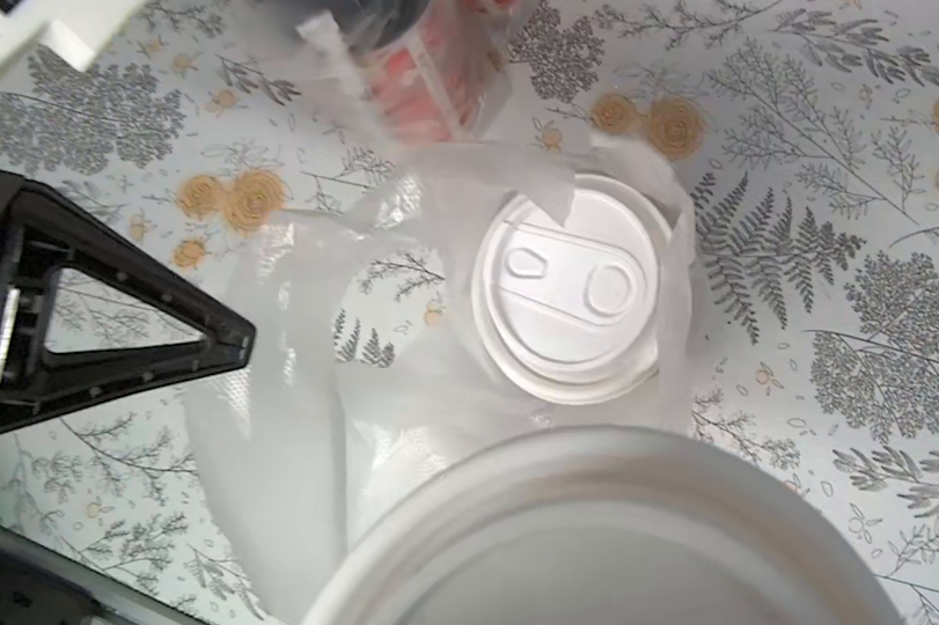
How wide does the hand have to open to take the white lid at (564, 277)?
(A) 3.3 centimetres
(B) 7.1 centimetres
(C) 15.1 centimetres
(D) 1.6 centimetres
B
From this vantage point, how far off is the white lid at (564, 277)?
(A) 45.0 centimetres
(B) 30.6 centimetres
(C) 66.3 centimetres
B
